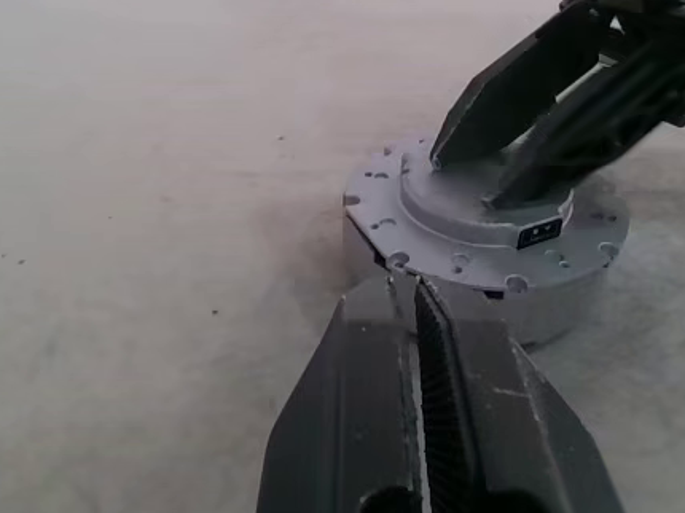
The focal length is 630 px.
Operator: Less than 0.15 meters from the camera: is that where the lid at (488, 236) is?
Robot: Nope
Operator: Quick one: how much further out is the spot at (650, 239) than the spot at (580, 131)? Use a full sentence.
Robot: The spot at (650, 239) is farther from the camera than the spot at (580, 131) by 0.065 meters.
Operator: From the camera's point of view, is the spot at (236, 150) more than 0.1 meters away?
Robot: Yep
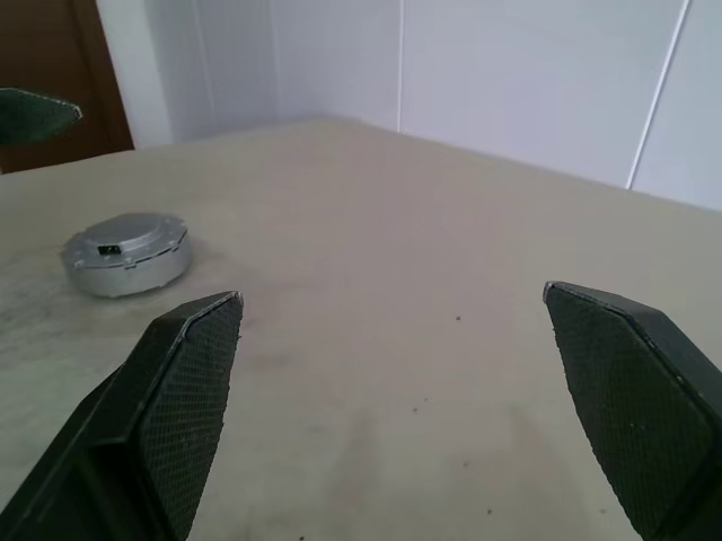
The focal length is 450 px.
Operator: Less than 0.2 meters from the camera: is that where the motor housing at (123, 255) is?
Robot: Nope
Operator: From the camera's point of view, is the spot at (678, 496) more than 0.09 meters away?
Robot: Nope
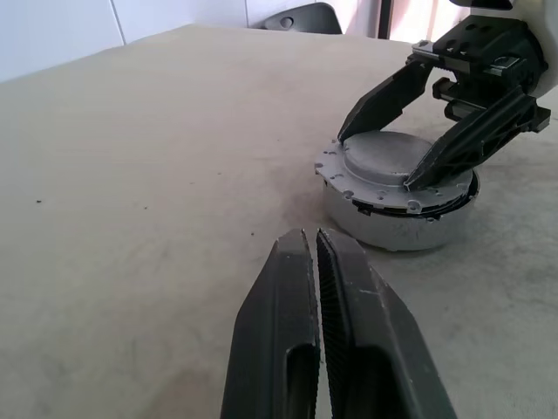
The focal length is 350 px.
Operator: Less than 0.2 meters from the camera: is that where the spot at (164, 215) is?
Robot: Nope
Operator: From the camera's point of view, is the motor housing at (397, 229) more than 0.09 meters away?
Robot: Yep
